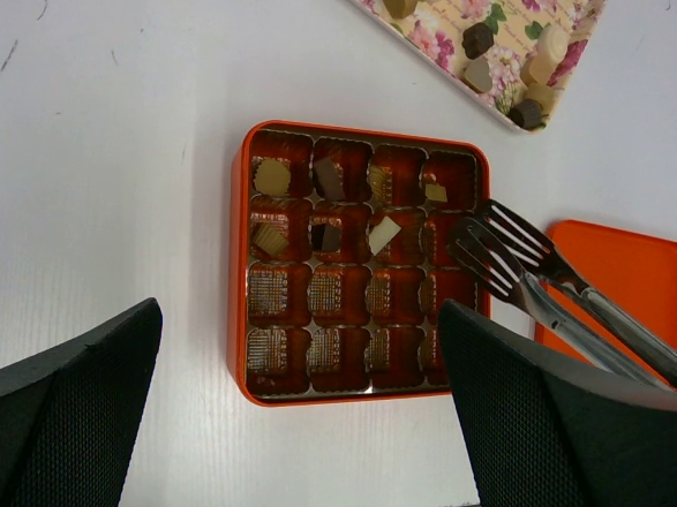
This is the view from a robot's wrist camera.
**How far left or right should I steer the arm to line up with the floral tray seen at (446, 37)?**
Just about 12.5 cm to the right.

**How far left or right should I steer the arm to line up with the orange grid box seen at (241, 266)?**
Just about 3.8 cm to the left.

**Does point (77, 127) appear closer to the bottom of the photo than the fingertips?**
No.

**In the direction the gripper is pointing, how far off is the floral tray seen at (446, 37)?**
I'd say 31.4 cm.

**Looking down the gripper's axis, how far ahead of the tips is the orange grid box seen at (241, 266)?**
About 9.6 cm along the axis.

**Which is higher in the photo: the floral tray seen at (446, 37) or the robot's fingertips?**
The floral tray seen at (446, 37) is higher in the photo.

